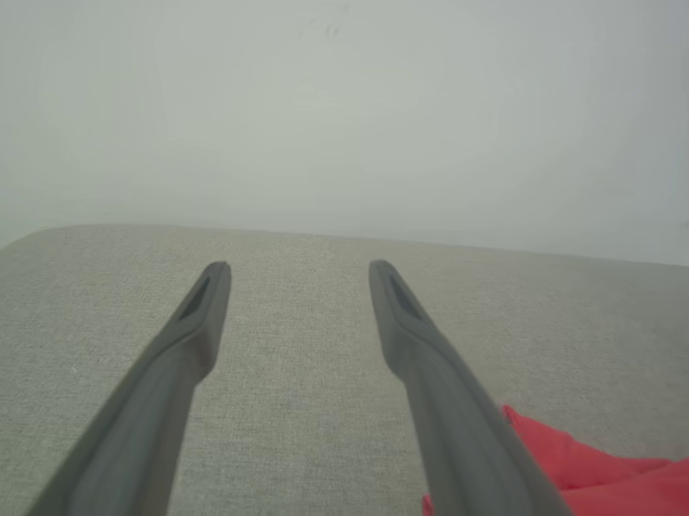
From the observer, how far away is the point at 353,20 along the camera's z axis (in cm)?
48.8

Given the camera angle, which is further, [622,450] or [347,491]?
[622,450]

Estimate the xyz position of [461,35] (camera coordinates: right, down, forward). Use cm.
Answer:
(17.0, -32.6, 51.2)

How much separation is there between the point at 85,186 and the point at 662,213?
1.072 m

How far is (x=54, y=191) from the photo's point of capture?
1.883 feet

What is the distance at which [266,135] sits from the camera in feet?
1.829

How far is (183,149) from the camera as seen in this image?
0.557 meters

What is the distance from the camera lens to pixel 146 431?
5.6 centimetres

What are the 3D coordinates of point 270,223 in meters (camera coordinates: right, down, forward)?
(-0.134, -0.065, 0.632)

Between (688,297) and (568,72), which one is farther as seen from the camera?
(568,72)

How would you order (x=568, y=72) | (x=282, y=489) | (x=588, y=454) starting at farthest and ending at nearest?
(x=568, y=72)
(x=588, y=454)
(x=282, y=489)

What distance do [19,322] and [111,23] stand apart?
0.443 m

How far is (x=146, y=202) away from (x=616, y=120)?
32.02 inches

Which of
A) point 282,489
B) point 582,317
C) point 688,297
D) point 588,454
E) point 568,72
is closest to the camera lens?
point 282,489

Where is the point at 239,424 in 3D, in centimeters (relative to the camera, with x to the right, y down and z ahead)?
(-6.7, 10.5, 22.0)

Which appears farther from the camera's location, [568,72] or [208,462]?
[568,72]

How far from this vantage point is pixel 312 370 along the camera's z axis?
0.265 metres

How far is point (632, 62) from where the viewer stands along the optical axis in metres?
0.556

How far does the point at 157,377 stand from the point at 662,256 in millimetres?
969

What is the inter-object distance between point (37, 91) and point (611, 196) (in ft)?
3.275

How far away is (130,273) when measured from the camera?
13.45 inches

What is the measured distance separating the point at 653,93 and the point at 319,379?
708mm

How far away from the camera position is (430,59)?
20.64 inches
